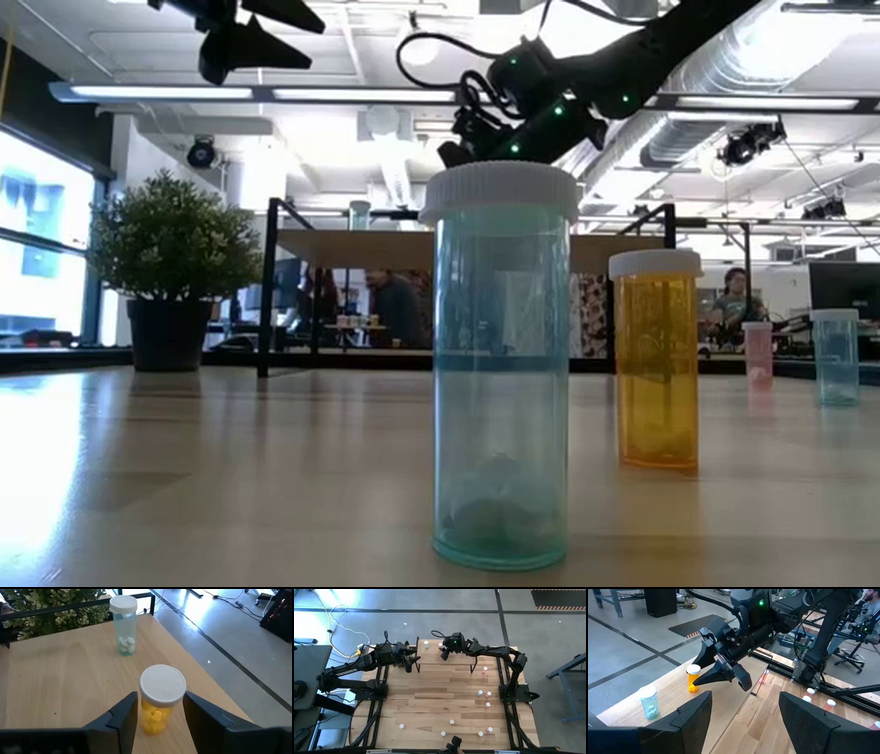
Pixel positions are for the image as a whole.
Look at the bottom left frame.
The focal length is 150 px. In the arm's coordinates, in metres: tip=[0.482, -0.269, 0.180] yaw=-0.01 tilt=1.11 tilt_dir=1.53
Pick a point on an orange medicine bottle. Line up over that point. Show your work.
Orange medicine bottle: at (157, 703)
Where the gripper would land: (163, 697)
Offset right in the image: about -0.007 m
Offset up in the image: about -0.018 m
Image right, in the arm's axes = (cos(yaw), sin(yaw)) = (cos(-0.01), sin(-0.01)) = (1.000, -0.010)
Image up, in the arm's axes = (-sin(yaw), cos(yaw)) = (0.010, 1.000)
Move = offset right * image right + offset up * image up = -0.007 * (1.000, -0.010) + (-0.018) * (0.010, 1.000) = (-0.007, -0.018) m
Target = tip + move = (0.482, -0.269) + (-0.007, -0.018) = (0.475, -0.287) m
Distance to move = sqrt((-0.007)^2 + (-0.018)^2) = 0.019 m
Already lined up (within 0.02 m)? 0.019 < 0.02, so yes
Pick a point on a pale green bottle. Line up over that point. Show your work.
Pale green bottle: at (123, 624)
Where the gripper would land: (163, 697)
Offset right in the image: about -0.038 m
Offset up in the image: about 0.076 m
Image right, in the arm's axes = (cos(yaw), sin(yaw)) = (cos(-0.01), sin(-0.01)) = (1.000, -0.010)
Image up, in the arm's axes = (-sin(yaw), cos(yaw)) = (0.010, 1.000)
Move = offset right * image right + offset up * image up = -0.038 * (1.000, -0.010) + 0.076 * (0.010, 1.000) = (-0.037, 0.076) m
Target = tip + move = (0.482, -0.269) + (-0.037, 0.076) = (0.445, -0.193) m
Distance to move = sqrt((-0.037)^2 + 0.076^2) = 0.085 m
Already lined up (within 0.02 m)? 0.085 >= 0.02, so no
